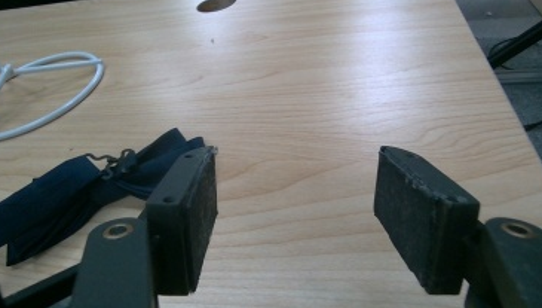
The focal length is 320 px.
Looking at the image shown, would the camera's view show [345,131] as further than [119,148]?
No

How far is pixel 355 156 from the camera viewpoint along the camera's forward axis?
0.182m

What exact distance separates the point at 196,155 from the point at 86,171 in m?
0.105

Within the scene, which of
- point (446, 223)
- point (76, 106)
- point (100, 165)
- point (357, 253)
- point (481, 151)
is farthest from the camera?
point (76, 106)

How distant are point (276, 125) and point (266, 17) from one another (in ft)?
0.573

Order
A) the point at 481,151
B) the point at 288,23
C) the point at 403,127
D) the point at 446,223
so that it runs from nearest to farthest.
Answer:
the point at 446,223
the point at 481,151
the point at 403,127
the point at 288,23

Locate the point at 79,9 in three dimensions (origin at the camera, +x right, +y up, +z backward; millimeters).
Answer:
(-283, 212, -472)

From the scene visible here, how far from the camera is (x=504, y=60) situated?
1170mm

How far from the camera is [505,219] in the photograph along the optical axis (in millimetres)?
71

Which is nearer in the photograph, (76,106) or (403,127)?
(403,127)

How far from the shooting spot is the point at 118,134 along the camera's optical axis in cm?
23.6

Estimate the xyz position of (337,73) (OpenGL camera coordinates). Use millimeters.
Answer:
(50, 60, -242)

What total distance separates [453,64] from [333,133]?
0.106 m

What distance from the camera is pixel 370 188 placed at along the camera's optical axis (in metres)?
0.166

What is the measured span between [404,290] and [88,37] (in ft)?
1.383

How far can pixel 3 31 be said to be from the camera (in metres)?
0.461

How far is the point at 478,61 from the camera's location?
0.728 feet

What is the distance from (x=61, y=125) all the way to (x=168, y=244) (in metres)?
0.239

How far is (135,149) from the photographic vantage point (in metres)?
0.220

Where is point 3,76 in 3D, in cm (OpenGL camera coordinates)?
(-23.3, 6.7, -27.9)

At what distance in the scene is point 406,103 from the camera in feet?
0.673

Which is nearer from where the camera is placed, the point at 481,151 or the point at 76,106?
the point at 481,151

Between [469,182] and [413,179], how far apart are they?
9.9 cm
